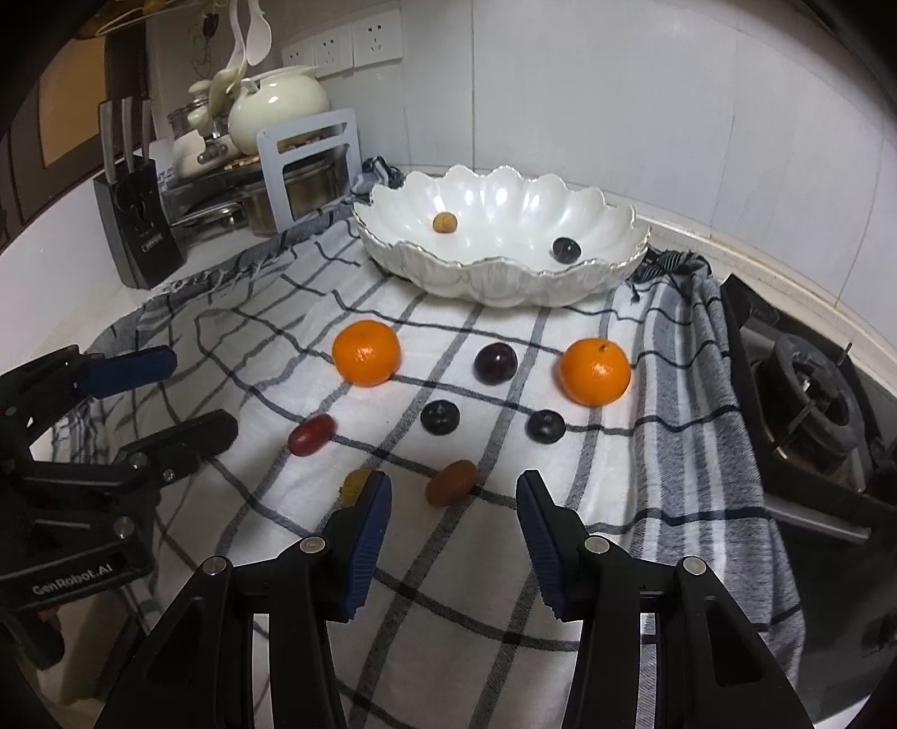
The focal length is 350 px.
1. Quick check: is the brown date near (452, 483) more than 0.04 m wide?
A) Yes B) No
B)
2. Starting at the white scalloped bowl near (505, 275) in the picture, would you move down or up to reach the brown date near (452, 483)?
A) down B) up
A)
